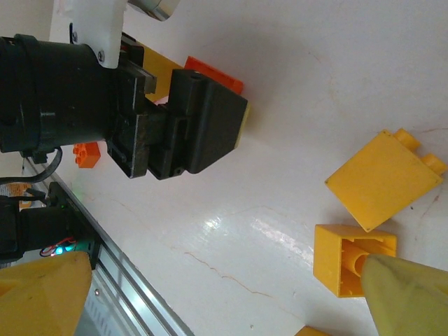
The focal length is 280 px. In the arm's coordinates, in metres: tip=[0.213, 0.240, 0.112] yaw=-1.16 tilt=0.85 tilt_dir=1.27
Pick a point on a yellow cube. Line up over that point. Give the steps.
Yellow cube: pixel (385, 178)
Going straight down, the gripper lands at: (320, 232)
Gap right in the picture ≈ 0.035 m
Gap up in the picture ≈ 0.031 m
Picture right, in the arm's axes = (cos(yaw), sin(yaw)) = (cos(-1.16), sin(-1.16)) = (0.399, -0.917)
Picture up, in the arm's axes = (-sin(yaw), cos(yaw)) = (0.917, 0.399)
Move = gap right · picture right + gap up · picture up = 0.035 · (0.399, -0.917) + 0.031 · (0.917, 0.399) = (0.042, -0.020) m
New position = tip + move = (0.213, 0.240) + (0.042, -0.020) = (0.255, 0.220) m
Distance to move = √(0.042² + (-0.020)²) = 0.047 m
Lined up before moving (within 0.02 m)? 0.047 ≥ 0.02, so no
